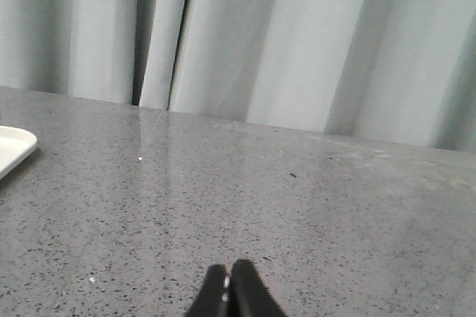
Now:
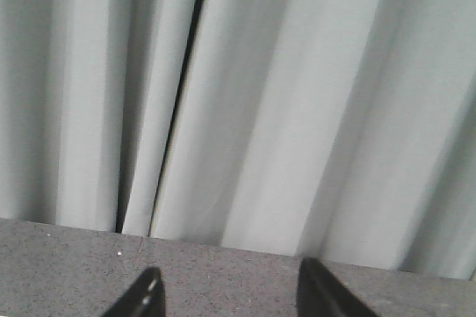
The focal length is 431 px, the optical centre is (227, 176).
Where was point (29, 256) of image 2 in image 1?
[40, 109]
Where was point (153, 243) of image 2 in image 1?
[172, 114]
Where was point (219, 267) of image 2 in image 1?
[244, 131]
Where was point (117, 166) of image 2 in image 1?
[132, 24]
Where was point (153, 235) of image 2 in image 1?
[172, 110]
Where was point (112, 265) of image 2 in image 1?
[130, 121]
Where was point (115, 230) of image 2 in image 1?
[131, 103]
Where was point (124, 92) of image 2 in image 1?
out of view
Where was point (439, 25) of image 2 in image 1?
out of view
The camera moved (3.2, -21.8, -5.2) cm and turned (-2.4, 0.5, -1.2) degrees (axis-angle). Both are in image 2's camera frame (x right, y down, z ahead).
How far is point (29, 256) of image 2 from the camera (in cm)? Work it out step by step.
Same point in image 1: (40, 109)
Lens distortion: small
Without the rotation = (40, 109) rotated by (2.4, -0.5, 1.2) degrees = (36, 86)
Parallax in y = 86 - 256 = -170 px
Pixels from centre = 86 - 176 = -90 px
Depth = (focal length · move down - pixels from centre · move ahead) / parallax = (431 · (-21.8) - (-90) · (-5.2)) / (-170) = (-9395.8 - 468) / (-170) = -9863.8 / (-170) = 58.0 cm
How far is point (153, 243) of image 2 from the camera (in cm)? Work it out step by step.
Same point in image 1: (172, 114)
Lens distortion: small
Without the rotation = (172, 114) rotated by (2.4, -0.5, 1.2) degrees = (169, 94)
Parallax in y = 94 - 243 = -149 px
Pixels from centre = 94 - 176 = -82 px
Depth = (focal length · move down - pixels from centre · move ahead) / parallax = (431 · (-21.8) - (-82) · (-5.2)) / (-149) = (-9395.8 - 426.4) / (-149) = -9822.2 / (-149) = 65.9 cm
